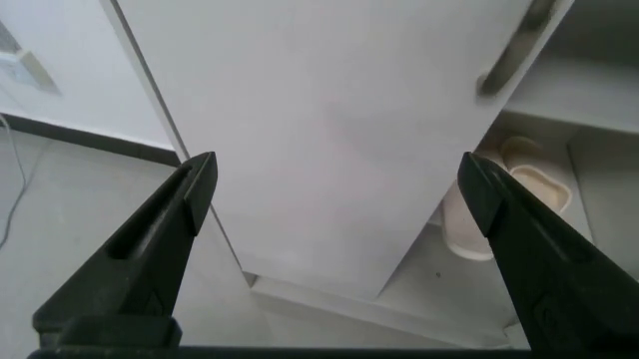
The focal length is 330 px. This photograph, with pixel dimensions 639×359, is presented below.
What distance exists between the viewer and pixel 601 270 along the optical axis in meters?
0.07

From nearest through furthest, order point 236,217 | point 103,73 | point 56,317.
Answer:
point 56,317 → point 236,217 → point 103,73

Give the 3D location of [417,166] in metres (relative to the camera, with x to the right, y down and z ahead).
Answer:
(0.088, -0.010, 0.292)

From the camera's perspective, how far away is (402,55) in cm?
21.1

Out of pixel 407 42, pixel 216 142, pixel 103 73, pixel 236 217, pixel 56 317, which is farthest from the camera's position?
pixel 103 73

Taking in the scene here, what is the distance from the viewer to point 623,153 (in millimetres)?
448

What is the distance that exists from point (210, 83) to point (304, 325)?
2.108 ft

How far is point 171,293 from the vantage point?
3.52 inches

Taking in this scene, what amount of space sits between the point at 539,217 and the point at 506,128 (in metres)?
0.59

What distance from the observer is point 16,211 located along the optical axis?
0.87m

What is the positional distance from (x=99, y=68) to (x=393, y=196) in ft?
2.35

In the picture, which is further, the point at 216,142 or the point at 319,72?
the point at 216,142

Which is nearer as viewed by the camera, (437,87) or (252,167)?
(437,87)

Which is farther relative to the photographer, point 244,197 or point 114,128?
point 114,128

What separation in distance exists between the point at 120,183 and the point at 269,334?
0.58m

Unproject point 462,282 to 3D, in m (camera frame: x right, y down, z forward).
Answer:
(0.292, 0.215, 0.661)

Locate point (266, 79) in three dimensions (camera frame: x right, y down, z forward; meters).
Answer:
(-0.040, -0.074, 0.248)

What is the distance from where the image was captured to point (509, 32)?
18.5 centimetres

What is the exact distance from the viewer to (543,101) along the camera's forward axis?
32.3 centimetres

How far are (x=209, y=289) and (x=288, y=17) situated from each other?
72.6 cm

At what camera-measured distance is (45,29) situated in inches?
25.97

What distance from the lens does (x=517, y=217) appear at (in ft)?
0.31
